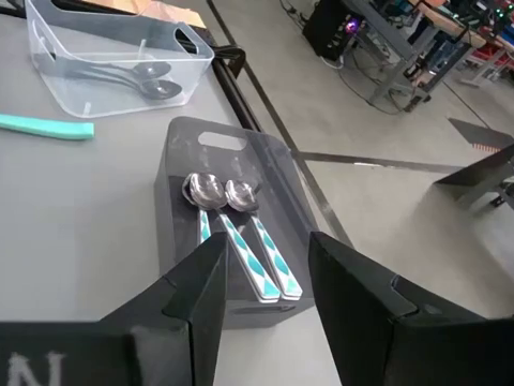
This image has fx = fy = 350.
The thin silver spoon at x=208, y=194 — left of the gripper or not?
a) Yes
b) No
a) Yes
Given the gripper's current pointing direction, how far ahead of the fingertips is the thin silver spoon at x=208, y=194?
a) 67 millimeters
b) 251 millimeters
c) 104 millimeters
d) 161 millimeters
b) 251 millimeters
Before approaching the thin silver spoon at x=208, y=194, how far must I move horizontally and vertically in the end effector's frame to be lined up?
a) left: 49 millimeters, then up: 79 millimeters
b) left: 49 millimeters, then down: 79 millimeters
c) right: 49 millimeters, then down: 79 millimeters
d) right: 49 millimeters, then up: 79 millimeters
b) left: 49 millimeters, then down: 79 millimeters
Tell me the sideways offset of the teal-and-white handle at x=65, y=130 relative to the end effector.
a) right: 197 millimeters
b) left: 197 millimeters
b) left: 197 millimeters
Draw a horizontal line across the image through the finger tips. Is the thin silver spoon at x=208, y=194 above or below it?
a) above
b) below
a) above
